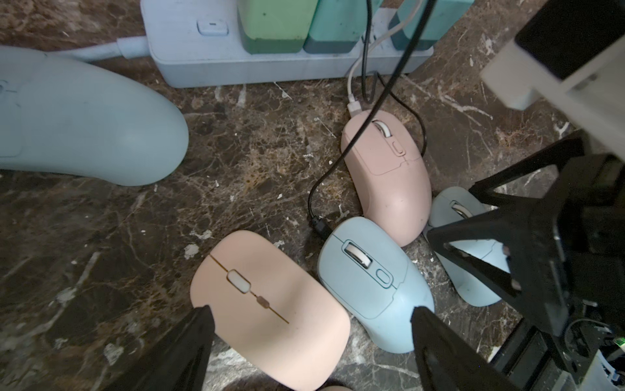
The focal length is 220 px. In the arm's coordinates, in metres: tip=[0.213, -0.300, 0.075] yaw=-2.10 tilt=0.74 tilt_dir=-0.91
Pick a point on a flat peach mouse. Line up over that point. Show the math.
Flat peach mouse: pixel (270, 304)
Spot straight below the gripper: (288, 297)
Offset right in the picture ≈ -0.011 m
Offset up in the picture ≈ -0.004 m
Picture right, in the arm's axes = (cos(yaw), sin(yaw)) = (cos(-2.10), sin(-2.10)) = (-0.505, -0.863)
Picture up, in the arm's axes = (-sin(yaw), cos(yaw)) = (0.863, -0.505)
Move = offset right * picture right + offset up * picture up = -0.011 * (-0.505, -0.863) + (-0.004) * (0.863, -0.505) = (0.002, 0.012) m
Goal = tip + move = (0.213, -0.300) + (0.002, 0.012) = (0.215, -0.288) m
Distance to move = sqrt(0.002^2 + 0.012^2) = 0.012 m
Lined up already (within 0.02 m)? 0.012 < 0.02, so yes
